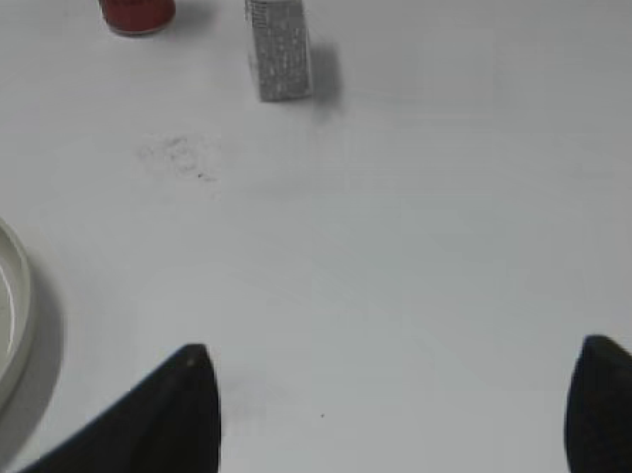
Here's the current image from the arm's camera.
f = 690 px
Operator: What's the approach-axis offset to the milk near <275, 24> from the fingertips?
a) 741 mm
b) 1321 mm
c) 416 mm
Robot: c) 416 mm
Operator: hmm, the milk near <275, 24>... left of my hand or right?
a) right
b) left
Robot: b) left
